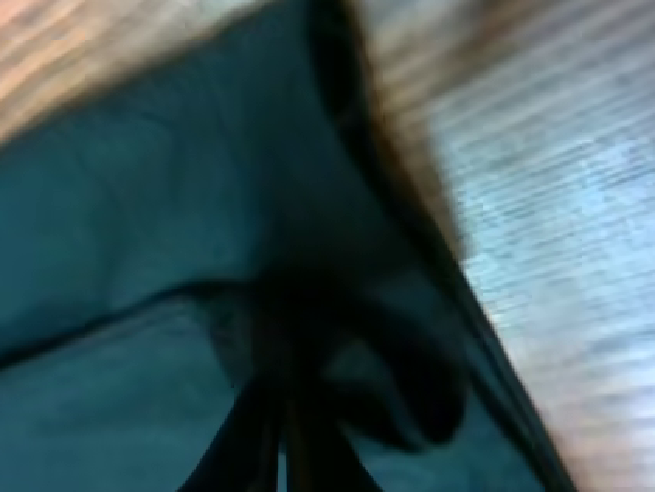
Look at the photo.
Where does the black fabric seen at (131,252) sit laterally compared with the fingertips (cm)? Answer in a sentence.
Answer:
That's 4.0 centimeters left.
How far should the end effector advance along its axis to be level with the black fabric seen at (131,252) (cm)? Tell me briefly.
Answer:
4.8 centimeters ahead.
